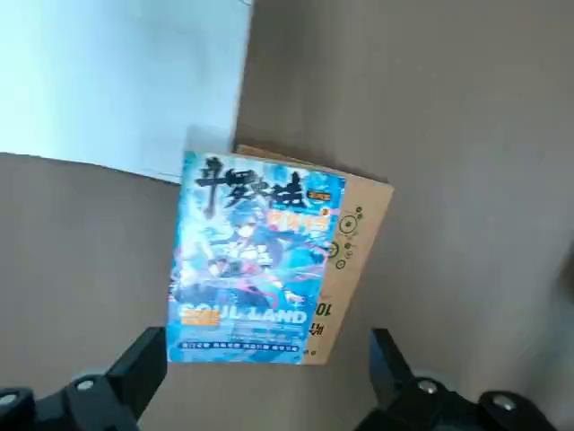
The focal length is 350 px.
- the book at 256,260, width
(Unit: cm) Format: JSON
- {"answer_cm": 14.2}
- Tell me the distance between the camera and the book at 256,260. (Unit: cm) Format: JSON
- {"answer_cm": 32.8}
